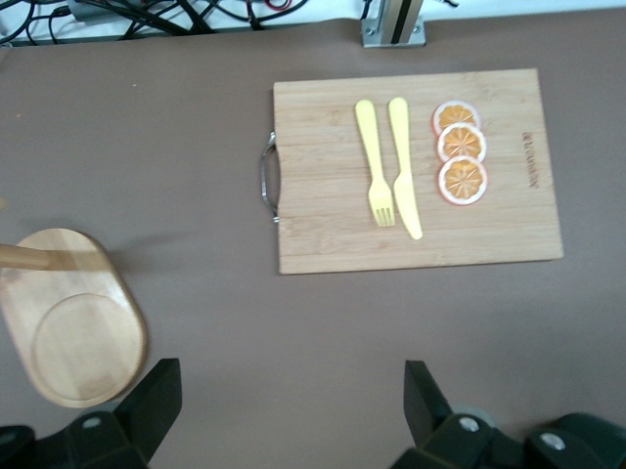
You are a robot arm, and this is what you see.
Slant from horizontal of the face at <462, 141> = 3 deg
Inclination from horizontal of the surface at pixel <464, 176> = 5 deg
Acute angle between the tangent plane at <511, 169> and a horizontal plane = 2 deg
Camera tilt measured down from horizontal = 81 deg
